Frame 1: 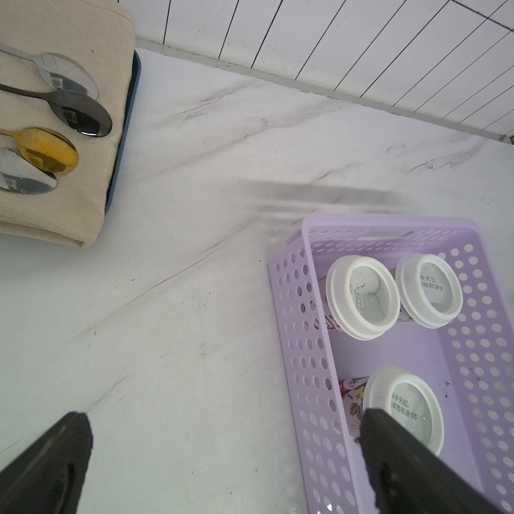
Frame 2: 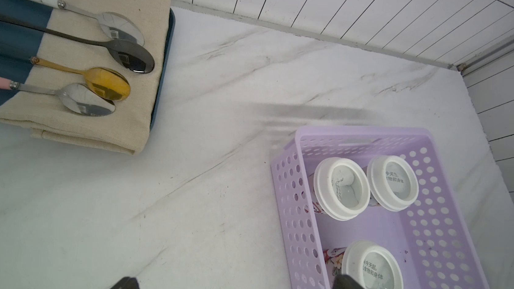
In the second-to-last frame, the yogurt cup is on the right.
